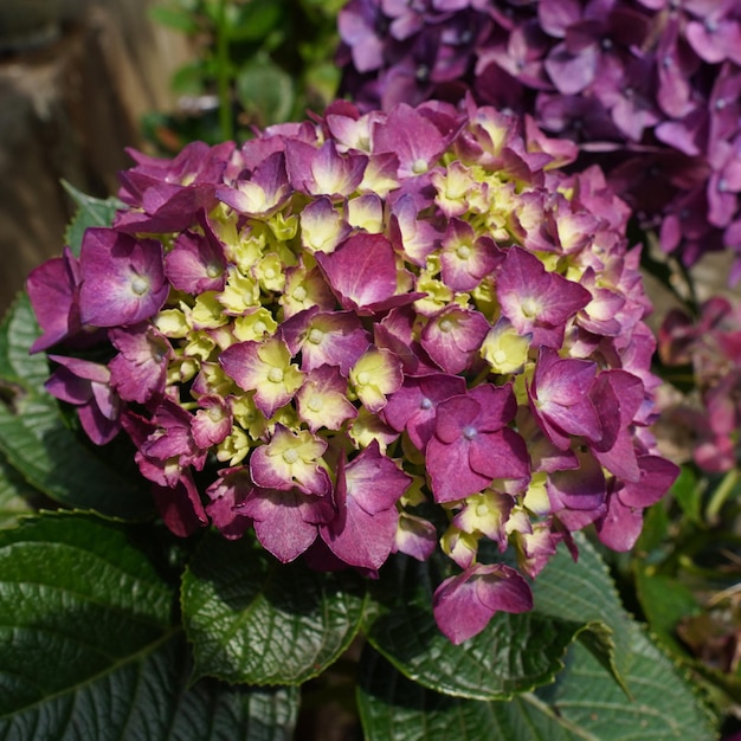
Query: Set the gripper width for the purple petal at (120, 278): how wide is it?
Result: 0.8 in
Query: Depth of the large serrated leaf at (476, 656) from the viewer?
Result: 13.0 in
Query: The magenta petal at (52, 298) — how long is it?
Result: 1.0 in
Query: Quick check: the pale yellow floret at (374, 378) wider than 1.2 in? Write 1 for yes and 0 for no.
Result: 0
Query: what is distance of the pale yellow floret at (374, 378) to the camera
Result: 11.3 in
